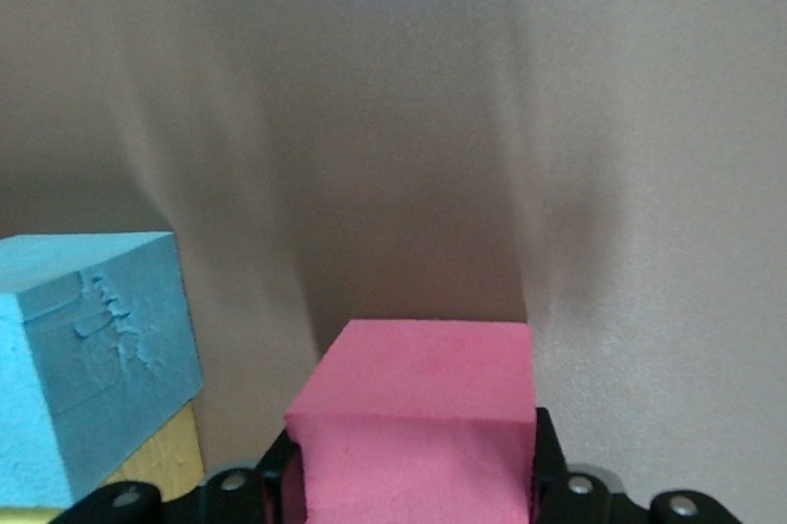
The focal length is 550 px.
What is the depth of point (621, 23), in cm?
15.5
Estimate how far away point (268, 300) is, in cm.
18.7
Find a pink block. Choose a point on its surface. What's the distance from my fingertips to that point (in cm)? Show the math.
Where the fingertips would meet: pixel (423, 451), depth ≈ 16.4 cm
Pink block: pixel (411, 421), depth ≈ 12.6 cm
Forward = object depth − fingertip depth = 12.6 − 16.4 = -3.8 cm
Right of the fingertips ≈ 0.0 cm
Down from the fingertips ≈ -2.1 cm
Straight-line distance = √(forward² + right² + down²) = √((-3.8)² + 0.0² + (-2.1)²) = 4.3 cm
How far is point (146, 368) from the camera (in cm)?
16.9
